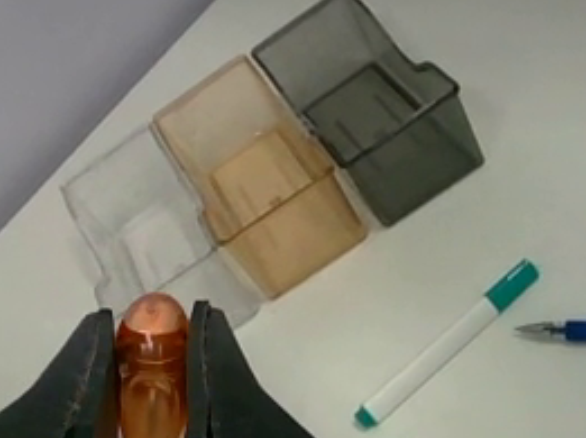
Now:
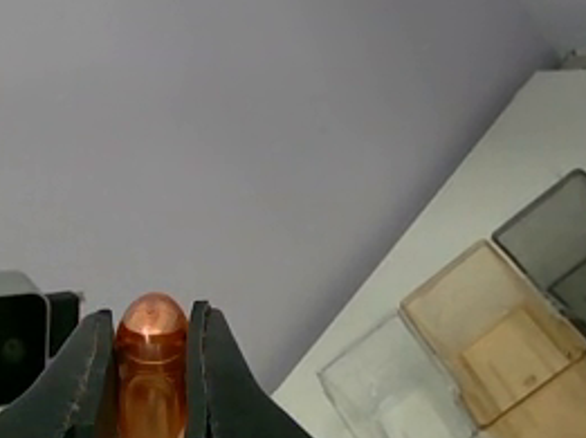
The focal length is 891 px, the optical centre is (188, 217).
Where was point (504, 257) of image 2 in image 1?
[262, 75]
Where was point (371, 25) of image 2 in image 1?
out of view
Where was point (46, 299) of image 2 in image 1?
moved
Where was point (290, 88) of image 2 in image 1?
out of view
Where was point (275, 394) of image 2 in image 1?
[20, 212]
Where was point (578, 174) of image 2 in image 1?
out of view
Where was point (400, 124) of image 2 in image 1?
out of view
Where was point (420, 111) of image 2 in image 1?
out of view
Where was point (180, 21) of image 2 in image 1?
out of view
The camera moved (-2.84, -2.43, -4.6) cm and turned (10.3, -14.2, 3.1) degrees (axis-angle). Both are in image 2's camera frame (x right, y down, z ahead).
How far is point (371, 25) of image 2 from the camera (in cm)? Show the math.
In image 1: out of view, so can't triangulate
Depth by eye ≈ 82.8 cm
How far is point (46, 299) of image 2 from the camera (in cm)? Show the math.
In image 1: it moved, so can't triangulate
Depth by eye ≈ 30.1 cm
